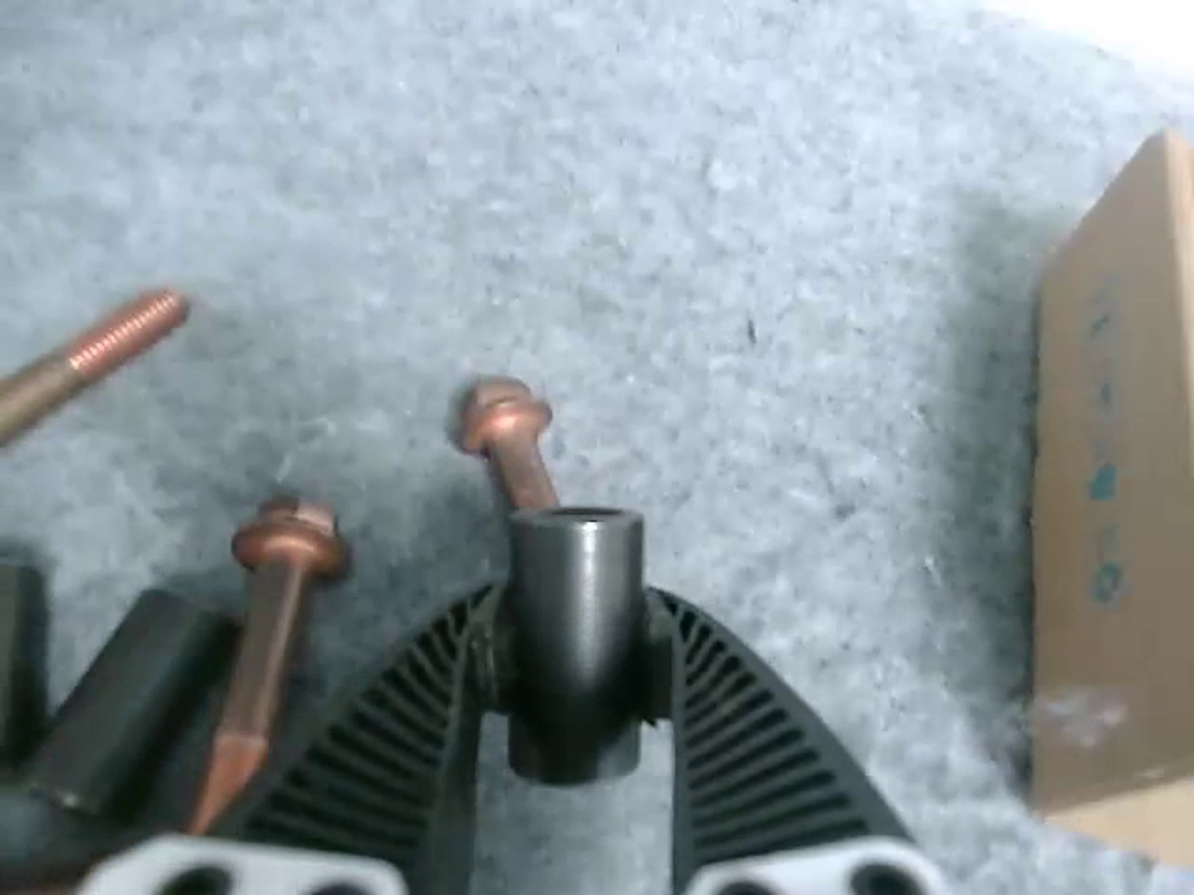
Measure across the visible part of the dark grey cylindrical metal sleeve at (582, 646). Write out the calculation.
True size: about 1.8 cm
Endpoints: (512, 646), (644, 646)
Apparent size = 644 - 512 = 132 px
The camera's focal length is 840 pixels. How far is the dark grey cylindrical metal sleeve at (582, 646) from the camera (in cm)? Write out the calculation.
Distance = focal length * true size / apparent size = 840 * 1.8 / 132 = 11.5 cm
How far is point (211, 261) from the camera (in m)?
0.20
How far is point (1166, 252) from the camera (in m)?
0.17
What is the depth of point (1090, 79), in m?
0.31
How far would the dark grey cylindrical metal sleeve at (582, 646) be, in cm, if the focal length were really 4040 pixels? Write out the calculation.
Distance = focal length * true size / apparent size = 4040 * 1.8 / 132 = 55.1 cm
